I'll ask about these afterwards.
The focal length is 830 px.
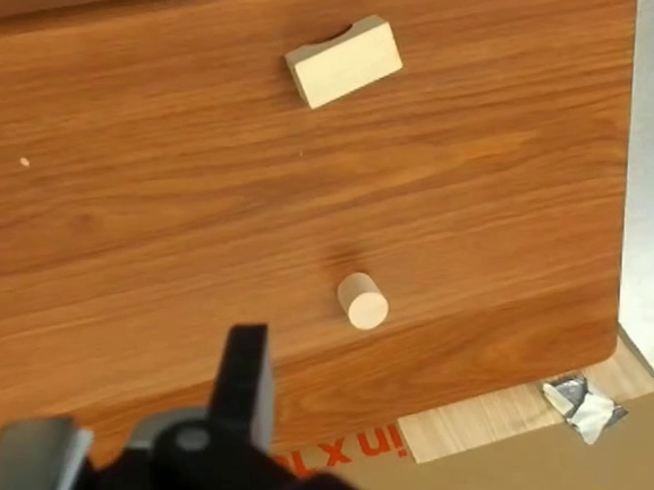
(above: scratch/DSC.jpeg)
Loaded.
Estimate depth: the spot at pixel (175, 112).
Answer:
49.2 cm
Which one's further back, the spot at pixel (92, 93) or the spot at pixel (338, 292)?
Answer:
The spot at pixel (338, 292)
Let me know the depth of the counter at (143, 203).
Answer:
51.0 cm
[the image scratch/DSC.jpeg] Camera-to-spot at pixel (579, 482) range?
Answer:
59.7 cm
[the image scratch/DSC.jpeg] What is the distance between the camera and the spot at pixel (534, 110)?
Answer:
54.5 cm
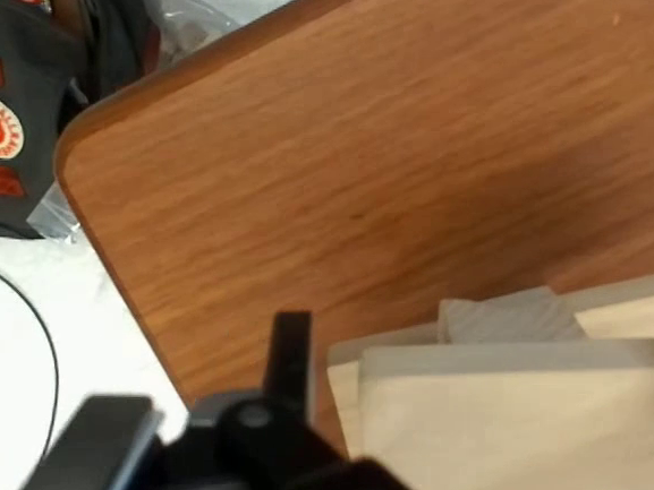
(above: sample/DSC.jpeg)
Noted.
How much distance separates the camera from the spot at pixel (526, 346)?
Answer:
15.7 cm
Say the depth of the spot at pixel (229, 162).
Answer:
22.8 cm
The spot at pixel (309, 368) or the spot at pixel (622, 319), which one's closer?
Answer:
The spot at pixel (309, 368)
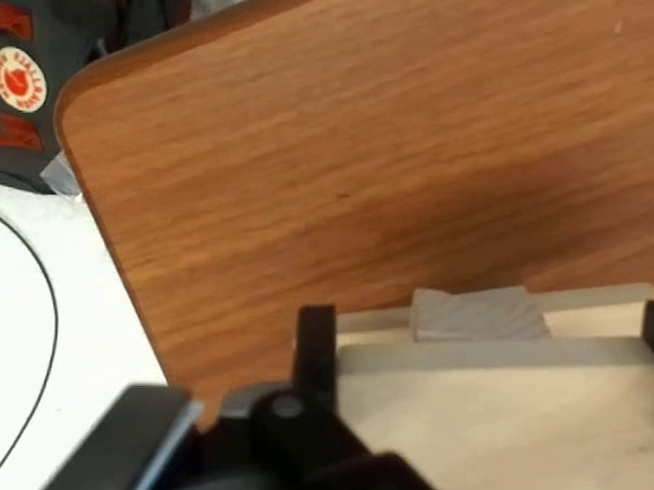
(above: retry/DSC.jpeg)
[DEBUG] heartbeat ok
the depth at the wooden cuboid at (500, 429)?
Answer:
15.5 cm
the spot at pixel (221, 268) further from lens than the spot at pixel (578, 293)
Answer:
Yes
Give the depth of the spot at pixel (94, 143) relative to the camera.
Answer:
23.9 cm
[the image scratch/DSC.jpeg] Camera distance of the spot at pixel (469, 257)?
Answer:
58.2 cm
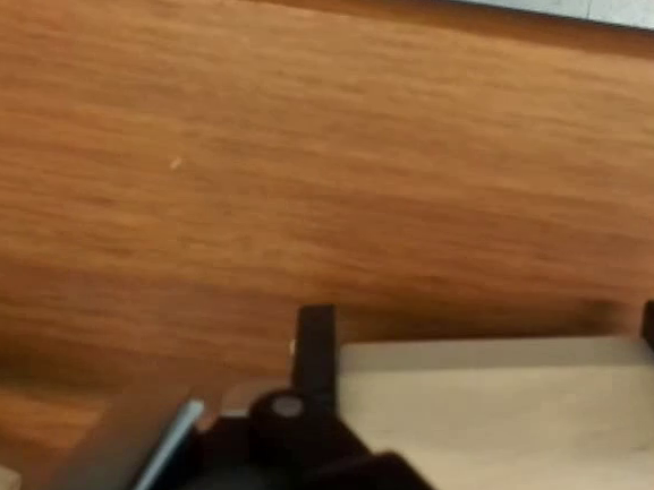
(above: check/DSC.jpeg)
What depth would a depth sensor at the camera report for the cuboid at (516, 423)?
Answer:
15.3 cm
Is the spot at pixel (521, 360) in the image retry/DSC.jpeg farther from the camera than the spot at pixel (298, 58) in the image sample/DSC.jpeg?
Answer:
No
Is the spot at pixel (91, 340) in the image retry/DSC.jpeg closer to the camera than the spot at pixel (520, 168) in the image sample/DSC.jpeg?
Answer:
No
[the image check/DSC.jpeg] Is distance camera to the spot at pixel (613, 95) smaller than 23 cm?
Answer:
Yes
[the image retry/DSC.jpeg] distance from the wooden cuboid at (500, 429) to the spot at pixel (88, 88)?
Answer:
15.0 cm
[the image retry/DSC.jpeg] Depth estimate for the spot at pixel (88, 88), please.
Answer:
23.6 cm
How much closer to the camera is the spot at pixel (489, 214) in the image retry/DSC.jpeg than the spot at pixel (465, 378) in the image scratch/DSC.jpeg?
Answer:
40.2 cm
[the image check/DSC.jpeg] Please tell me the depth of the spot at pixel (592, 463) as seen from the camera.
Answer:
15.3 cm
